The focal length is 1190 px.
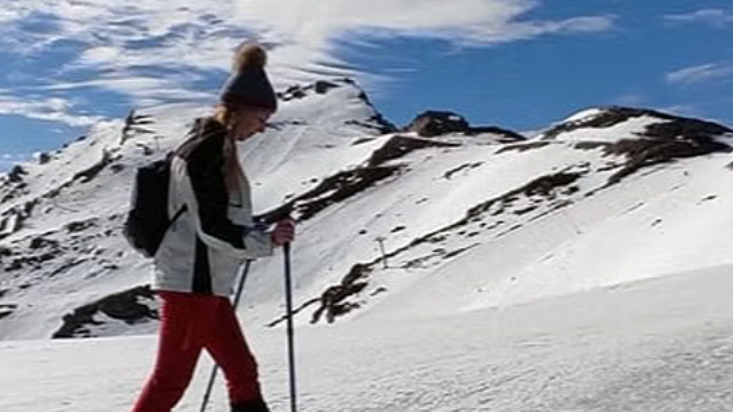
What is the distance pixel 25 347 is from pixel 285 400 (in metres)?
7.87

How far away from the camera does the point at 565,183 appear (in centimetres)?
7378

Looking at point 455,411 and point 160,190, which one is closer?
point 160,190

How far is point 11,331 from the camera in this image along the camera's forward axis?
249 ft

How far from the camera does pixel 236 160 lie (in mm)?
5068

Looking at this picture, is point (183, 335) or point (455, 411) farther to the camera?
point (455, 411)

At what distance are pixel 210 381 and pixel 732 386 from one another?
12.3 feet

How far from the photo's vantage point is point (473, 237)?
64020 millimetres

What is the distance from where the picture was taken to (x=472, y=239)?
63.8 meters

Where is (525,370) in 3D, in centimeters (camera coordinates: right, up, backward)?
(119, -125, -900)

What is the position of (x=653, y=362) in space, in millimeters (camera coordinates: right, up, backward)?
(2122, -1168, -8920)

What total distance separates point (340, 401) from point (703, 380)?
2468mm

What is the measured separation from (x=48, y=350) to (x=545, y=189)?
60.7 meters

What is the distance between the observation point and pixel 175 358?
499 cm

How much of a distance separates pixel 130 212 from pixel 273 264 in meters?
68.0

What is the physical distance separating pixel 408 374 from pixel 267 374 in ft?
4.78

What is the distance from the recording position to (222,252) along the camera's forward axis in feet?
16.3

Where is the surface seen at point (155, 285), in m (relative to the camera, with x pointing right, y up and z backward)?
(-0.93, -0.35, -5.18)

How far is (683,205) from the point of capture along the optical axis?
55510mm

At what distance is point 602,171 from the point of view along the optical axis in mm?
75692
